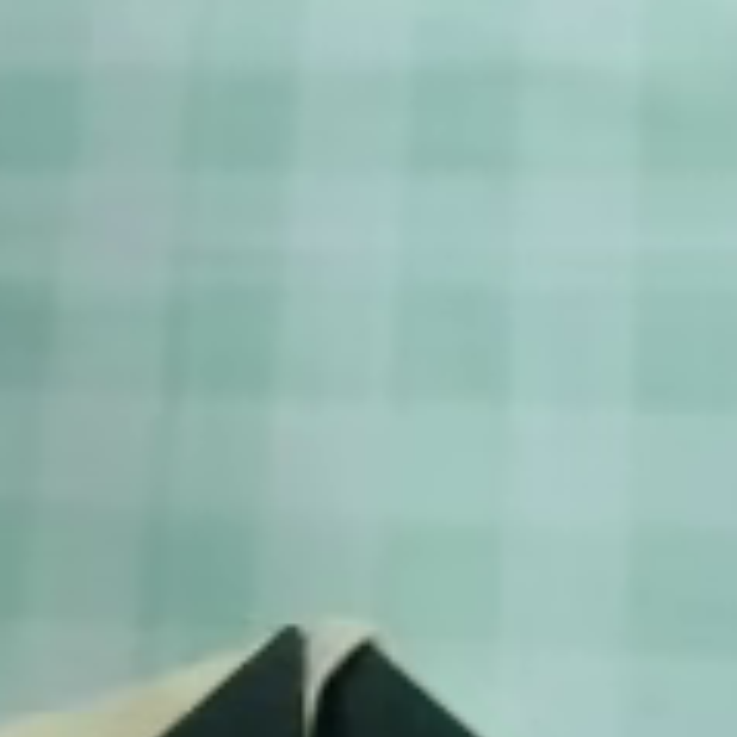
Estimate, in the real 3D scene, the distance from the spot at pixel 479,46 to the spot at pixel 399,653. Report lengths in cm. A rough figure will do. Use a full sentence. Taking depth into account, the spot at pixel 479,46 and the spot at pixel 399,653 are 22 cm apart.
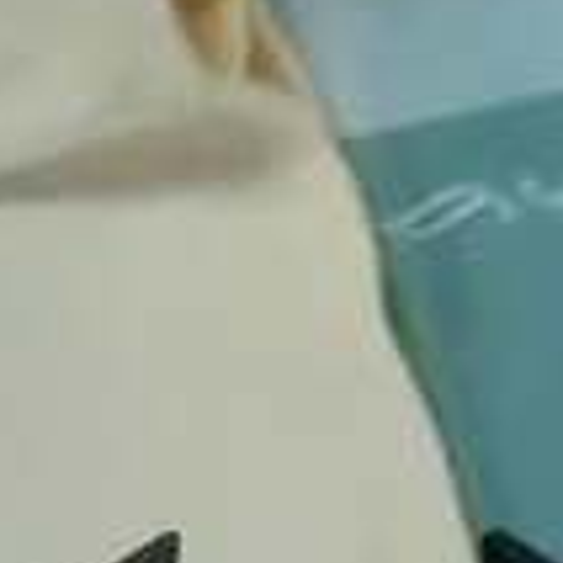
Estimate, in the real 3D scene, the distance from the spot at pixel 358,34 to the spot at pixel 533,347. Report lengths in cm. A rough figure will do. Use a full sentence. Taking depth into account, the spot at pixel 358,34 and the spot at pixel 533,347 are 8 cm apart.
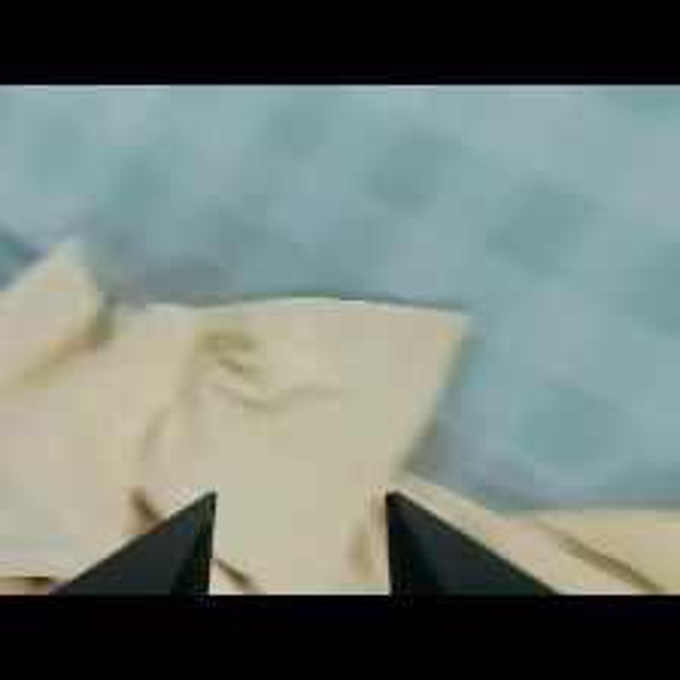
Estimate, in the real 3D scene, the distance from the spot at pixel 40,168 to the spot at pixel 280,414. Report lengths in cm. A rough figure will do. Use a full sentence. Taking depth into account, the spot at pixel 40,168 and the spot at pixel 280,414 are 27 cm apart.
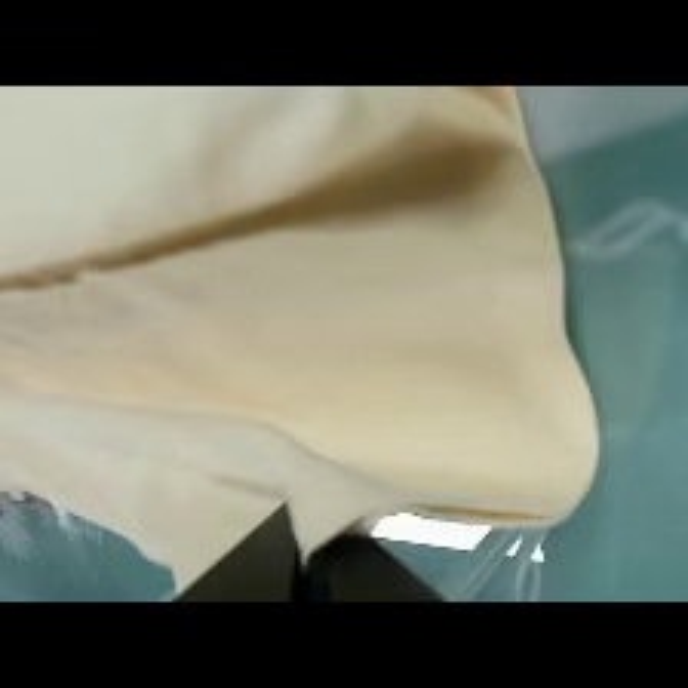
Estimate, in the real 3D scene, the distance from the spot at pixel 376,569 to the spot at pixel 612,281. Report lengths in cm. A rough figure will do. Use a full sentence. Taking depth into account, the spot at pixel 376,569 and the spot at pixel 612,281 are 10 cm apart.
